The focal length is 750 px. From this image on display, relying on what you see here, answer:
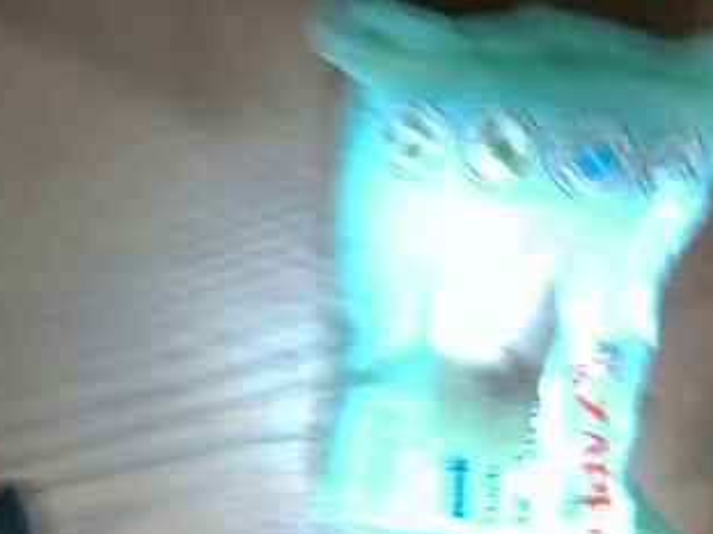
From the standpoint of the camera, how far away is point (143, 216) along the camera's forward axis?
0.547 feet

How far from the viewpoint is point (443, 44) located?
0.427ft

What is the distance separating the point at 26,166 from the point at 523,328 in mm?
111

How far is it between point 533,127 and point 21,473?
6.04 inches

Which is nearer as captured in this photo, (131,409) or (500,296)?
(500,296)

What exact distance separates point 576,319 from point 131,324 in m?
0.10

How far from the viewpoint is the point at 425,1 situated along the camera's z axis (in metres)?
0.15

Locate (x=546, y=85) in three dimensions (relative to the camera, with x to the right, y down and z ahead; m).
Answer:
(0.033, -0.031, 0.126)

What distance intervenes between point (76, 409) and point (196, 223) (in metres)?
0.06

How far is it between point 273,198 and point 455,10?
55mm

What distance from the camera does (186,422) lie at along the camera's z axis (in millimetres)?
186

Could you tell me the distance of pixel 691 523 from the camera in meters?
0.20

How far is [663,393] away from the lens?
7.21 inches

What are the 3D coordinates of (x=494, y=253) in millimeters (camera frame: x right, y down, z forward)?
(25, -3, 136)

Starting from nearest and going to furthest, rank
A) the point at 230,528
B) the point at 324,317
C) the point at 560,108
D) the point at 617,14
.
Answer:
the point at 560,108 < the point at 617,14 < the point at 324,317 < the point at 230,528

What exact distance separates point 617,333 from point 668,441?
0.07m

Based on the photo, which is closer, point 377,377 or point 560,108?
point 560,108

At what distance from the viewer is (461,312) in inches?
5.60

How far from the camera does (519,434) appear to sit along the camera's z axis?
5.82 inches

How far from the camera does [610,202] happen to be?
130 millimetres

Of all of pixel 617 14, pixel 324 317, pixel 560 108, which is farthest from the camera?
pixel 324 317

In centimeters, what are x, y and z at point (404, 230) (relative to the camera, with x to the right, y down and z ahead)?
(0.9, -0.7, 13.8)

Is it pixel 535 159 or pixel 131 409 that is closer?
pixel 535 159
